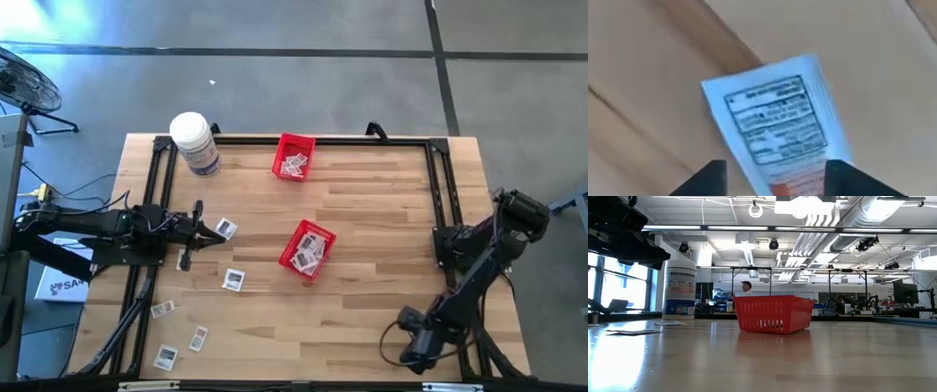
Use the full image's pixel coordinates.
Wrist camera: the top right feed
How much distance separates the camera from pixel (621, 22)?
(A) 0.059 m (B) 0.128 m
B
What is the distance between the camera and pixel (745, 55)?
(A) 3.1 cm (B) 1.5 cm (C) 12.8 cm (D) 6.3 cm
C
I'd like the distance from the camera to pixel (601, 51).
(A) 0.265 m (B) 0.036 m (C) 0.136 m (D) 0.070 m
C
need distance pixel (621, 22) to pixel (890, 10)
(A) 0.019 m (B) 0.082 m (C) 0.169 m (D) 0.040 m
B
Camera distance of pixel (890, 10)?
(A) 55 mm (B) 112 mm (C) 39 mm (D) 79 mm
B
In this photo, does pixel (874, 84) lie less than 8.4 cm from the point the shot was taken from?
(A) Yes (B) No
B
